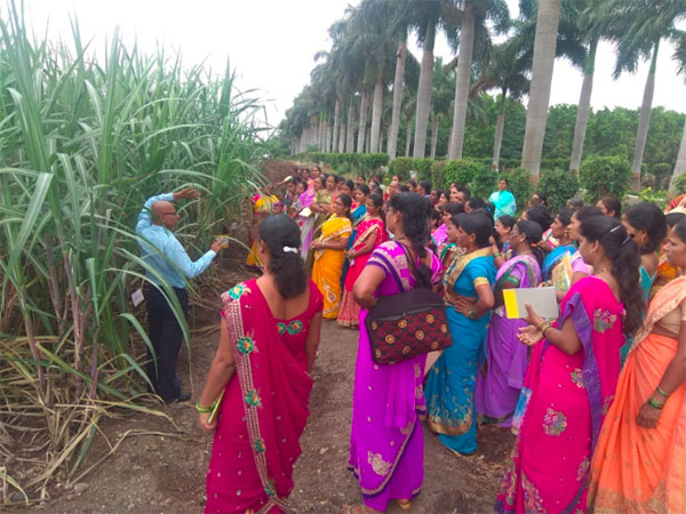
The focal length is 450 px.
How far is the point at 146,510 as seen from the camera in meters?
2.08

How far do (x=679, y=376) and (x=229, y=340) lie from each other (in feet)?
5.85

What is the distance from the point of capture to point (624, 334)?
6.55 ft

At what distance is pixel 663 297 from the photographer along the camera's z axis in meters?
1.91

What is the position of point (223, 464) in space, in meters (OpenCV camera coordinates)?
(-0.45, 0.78, 1.67)

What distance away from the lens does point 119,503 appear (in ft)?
6.79

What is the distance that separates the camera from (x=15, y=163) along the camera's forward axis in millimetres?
2256

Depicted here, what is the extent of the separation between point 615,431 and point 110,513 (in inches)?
91.2

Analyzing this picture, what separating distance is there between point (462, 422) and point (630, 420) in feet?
3.22

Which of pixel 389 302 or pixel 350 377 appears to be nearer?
pixel 389 302

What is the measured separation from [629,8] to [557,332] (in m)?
22.1

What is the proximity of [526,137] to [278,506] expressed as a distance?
1137cm

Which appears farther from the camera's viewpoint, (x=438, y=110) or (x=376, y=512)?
(x=438, y=110)

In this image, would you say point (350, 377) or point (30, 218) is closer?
point (30, 218)

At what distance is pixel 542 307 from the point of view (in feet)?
6.57

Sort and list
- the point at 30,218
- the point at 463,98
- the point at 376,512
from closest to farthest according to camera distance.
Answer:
the point at 30,218, the point at 376,512, the point at 463,98

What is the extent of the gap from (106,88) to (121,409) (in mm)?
1814

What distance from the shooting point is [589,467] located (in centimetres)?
196

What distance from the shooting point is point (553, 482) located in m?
1.91

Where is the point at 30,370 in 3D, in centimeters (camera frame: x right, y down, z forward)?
(-164, 60, 234)

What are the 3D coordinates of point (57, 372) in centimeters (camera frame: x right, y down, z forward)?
(-153, 62, 239)

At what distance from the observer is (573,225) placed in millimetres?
2395

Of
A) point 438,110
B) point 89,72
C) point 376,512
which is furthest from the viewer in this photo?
point 438,110
